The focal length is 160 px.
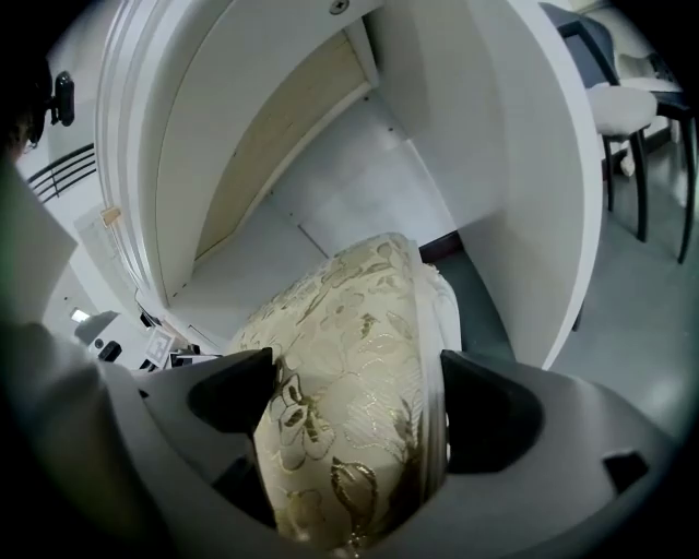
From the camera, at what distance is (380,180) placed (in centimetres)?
55.1

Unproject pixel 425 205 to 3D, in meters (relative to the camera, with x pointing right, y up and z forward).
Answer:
(0.281, 0.263, 0.577)

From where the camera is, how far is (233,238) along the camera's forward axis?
1.523ft

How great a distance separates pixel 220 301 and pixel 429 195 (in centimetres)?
75.9

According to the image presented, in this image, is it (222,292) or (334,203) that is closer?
(222,292)

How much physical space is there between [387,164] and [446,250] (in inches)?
17.11

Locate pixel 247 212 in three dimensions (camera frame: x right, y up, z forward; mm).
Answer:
(-280, 168, 389)

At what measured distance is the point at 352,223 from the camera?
2.265 ft

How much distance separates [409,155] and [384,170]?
0.321ft

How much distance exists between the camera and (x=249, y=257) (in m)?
0.496

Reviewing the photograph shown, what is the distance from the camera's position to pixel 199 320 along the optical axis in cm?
31.5

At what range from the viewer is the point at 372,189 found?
57.8 cm

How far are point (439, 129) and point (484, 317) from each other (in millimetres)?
522

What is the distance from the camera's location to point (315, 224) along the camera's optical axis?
72.4 centimetres

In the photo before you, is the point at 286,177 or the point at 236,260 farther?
the point at 286,177

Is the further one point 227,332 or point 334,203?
point 334,203

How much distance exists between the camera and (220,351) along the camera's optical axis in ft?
1.090
